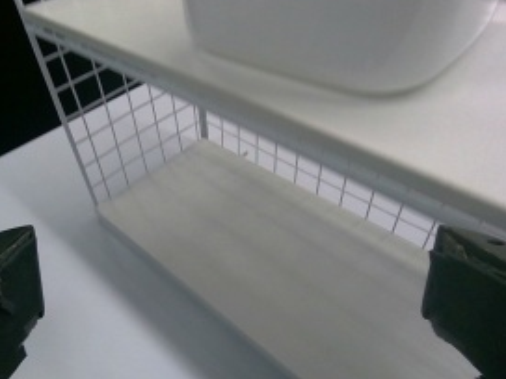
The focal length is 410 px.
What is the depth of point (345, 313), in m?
0.293
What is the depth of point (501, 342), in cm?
7.1
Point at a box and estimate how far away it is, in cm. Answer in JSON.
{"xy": [343, 38], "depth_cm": 13.6}
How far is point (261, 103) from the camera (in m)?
0.156
